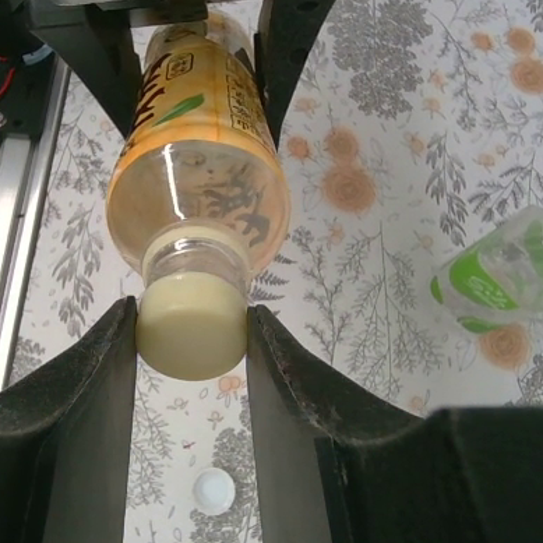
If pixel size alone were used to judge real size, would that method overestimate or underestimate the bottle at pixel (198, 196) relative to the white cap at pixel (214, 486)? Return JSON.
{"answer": "overestimate"}
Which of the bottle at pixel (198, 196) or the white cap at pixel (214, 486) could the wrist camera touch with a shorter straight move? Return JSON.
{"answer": "the bottle"}
